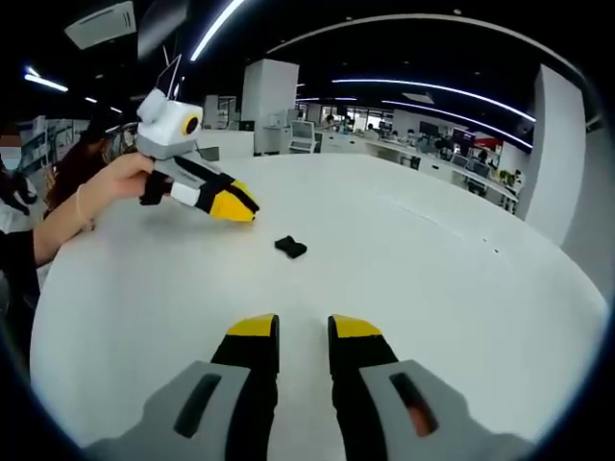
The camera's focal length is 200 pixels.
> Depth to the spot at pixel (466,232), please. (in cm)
I'd say 28.5 cm.
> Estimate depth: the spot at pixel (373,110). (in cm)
That's 495.8 cm.
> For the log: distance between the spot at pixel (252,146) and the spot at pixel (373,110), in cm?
About 467.7 cm.
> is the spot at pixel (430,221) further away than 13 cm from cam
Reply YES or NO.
YES
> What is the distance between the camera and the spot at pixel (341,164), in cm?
It's 65.4 cm away.
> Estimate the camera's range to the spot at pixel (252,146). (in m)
It's 1.983 m away.
